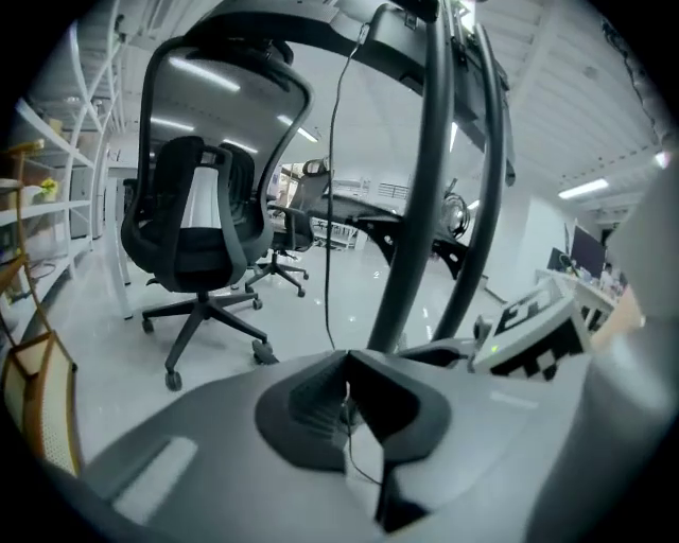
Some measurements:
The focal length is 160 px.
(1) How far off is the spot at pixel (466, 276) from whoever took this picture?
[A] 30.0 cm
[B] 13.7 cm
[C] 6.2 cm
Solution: [A]
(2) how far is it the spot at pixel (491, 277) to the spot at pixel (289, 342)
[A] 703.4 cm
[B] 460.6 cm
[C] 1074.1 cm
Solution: [B]
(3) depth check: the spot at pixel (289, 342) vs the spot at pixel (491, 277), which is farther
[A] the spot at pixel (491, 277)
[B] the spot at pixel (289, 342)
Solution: [A]
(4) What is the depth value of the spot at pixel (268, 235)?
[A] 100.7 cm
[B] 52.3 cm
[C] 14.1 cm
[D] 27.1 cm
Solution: [B]
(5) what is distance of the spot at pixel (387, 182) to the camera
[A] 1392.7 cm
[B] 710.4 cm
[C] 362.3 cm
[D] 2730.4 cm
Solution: [C]
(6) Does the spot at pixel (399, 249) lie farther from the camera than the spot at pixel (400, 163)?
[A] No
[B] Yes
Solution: [A]
